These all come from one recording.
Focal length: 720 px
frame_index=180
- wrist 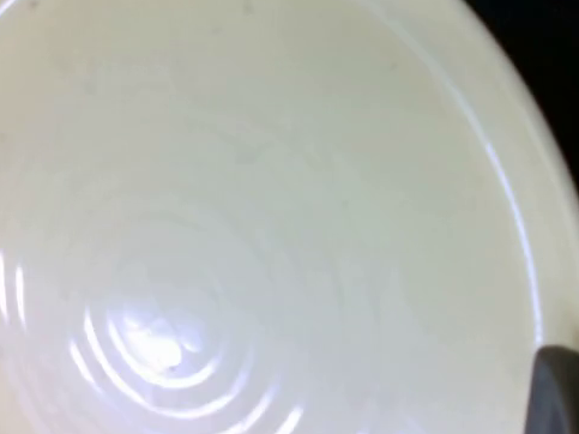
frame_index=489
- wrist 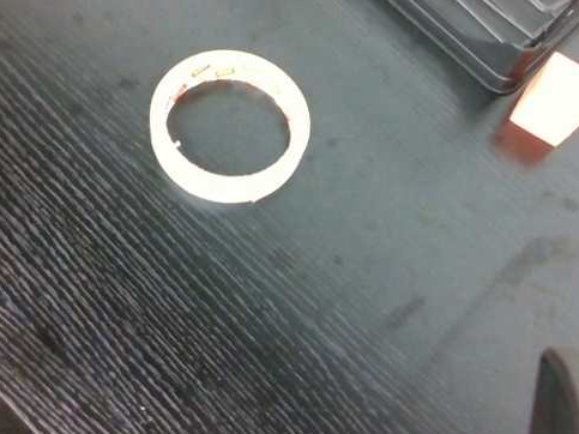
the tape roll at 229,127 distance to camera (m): 0.45
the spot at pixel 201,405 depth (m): 0.38
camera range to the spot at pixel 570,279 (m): 0.44
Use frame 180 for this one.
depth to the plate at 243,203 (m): 0.17
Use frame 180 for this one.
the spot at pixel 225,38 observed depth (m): 0.17
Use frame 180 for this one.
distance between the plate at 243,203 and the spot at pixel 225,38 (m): 0.04
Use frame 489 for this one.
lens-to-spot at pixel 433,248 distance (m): 0.44
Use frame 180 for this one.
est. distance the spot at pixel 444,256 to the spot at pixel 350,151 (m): 0.03
